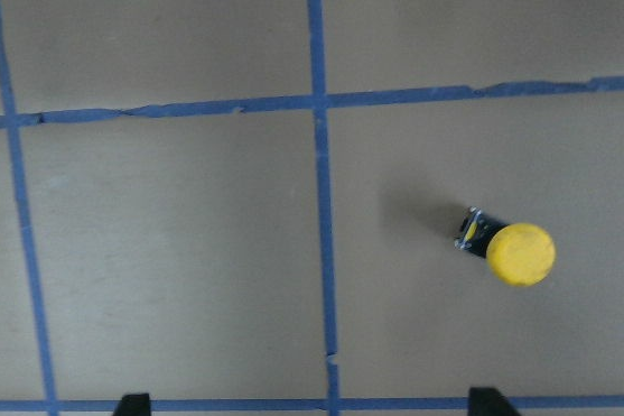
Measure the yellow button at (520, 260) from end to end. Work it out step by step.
Physical size: about 3.8 cm
Endpoints: (520, 223), (520, 285)
Apparent size = 285 - 223 = 62 px
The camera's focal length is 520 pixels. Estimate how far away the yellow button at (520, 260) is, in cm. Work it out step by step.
Depth = focal length * physical size / apparent size = 520 * 3.8 / 62 = 31.9 cm
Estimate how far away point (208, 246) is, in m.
0.410
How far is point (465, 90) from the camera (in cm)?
37.1
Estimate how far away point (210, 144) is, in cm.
39.5
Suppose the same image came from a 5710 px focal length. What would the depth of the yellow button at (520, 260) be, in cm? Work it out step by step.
Depth = focal length * physical size / apparent size = 5710 * 3.8 / 62 = 350.0 cm
